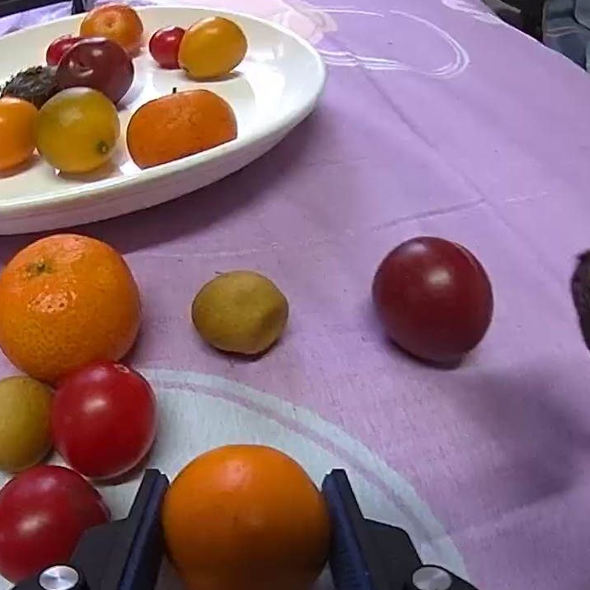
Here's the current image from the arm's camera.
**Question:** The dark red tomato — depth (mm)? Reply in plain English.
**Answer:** The dark red tomato is at a depth of 140mm.

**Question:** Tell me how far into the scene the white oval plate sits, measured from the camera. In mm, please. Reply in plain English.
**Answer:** The estimated depth of the white oval plate from the camera is 252mm.

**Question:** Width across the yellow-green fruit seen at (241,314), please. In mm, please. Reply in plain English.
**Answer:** The yellow-green fruit seen at (241,314) is approximately 28mm in width.

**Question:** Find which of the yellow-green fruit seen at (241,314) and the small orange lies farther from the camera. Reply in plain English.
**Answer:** Depth comparison of the yellow-green fruit seen at (241,314) and the small orange: the farther is the yellow-green fruit.

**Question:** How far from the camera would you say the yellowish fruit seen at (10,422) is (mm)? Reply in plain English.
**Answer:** From the viewpoint of this photo, the yellowish fruit seen at (10,422) is 123mm away.

